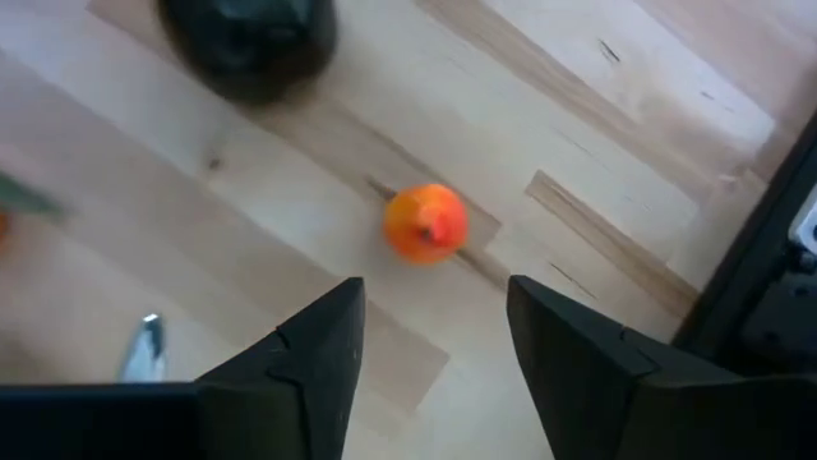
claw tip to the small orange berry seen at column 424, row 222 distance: 0.04 m
